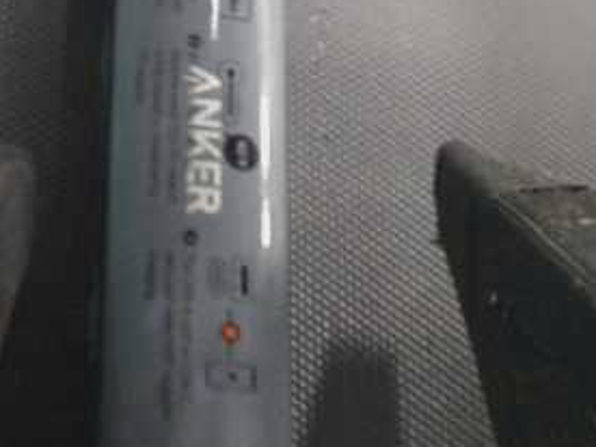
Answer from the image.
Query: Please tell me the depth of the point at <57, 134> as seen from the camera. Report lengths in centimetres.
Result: The depth is 14.5 centimetres.
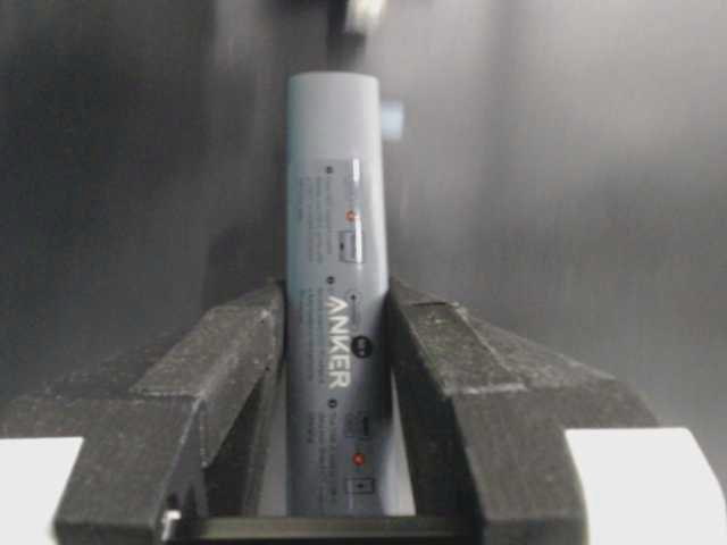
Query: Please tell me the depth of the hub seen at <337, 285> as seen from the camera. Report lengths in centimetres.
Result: The depth is 14.2 centimetres.
